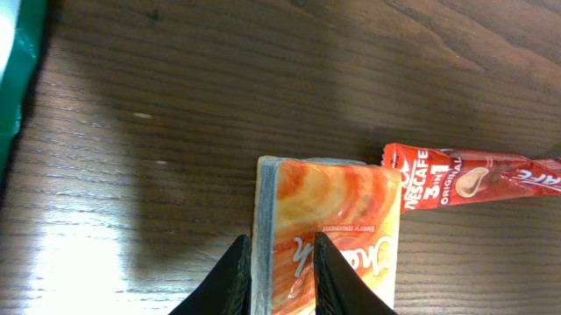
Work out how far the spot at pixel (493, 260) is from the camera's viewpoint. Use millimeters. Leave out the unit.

160

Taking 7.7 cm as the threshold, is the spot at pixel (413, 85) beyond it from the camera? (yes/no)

Yes.

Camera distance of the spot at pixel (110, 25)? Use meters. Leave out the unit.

0.098

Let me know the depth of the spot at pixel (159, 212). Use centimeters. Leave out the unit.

10.5

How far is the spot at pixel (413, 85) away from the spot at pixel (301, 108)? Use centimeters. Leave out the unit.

6.1

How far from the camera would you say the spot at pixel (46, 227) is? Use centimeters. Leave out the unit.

9.4

